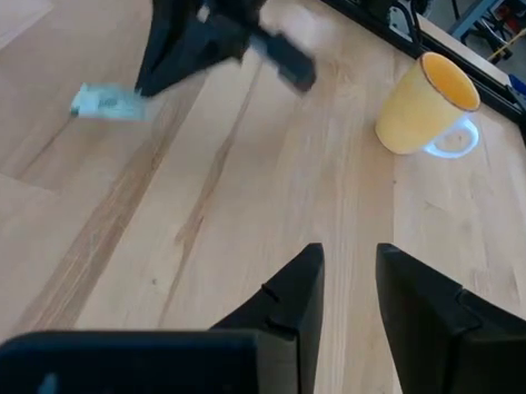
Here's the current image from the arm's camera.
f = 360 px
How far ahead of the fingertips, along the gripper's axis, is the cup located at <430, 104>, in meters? 0.293 meters
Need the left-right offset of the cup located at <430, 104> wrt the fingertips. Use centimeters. 11.2 centimeters right
